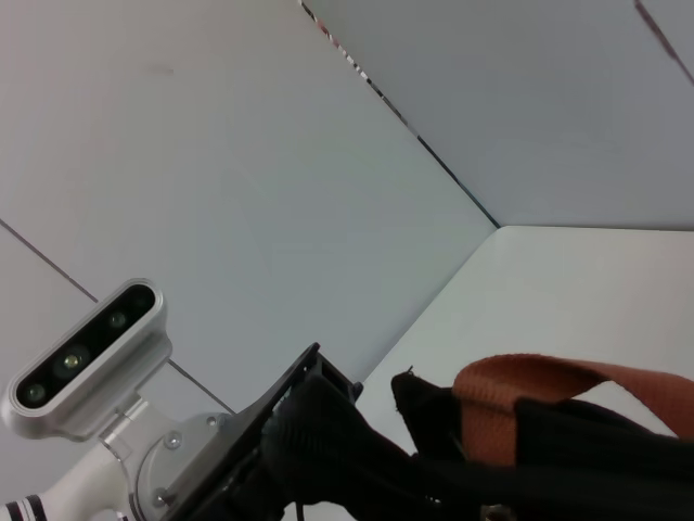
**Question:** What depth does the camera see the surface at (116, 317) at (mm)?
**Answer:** 286

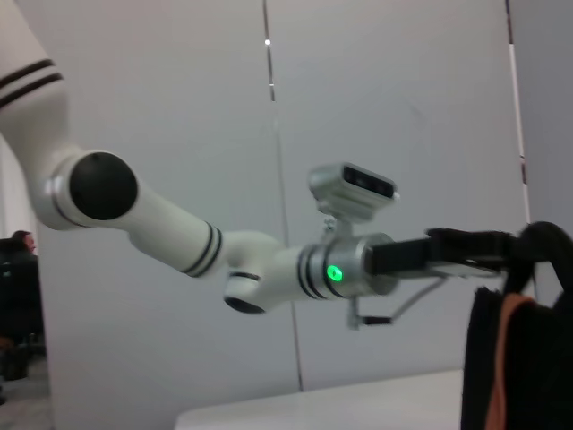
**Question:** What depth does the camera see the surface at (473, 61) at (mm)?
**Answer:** 886

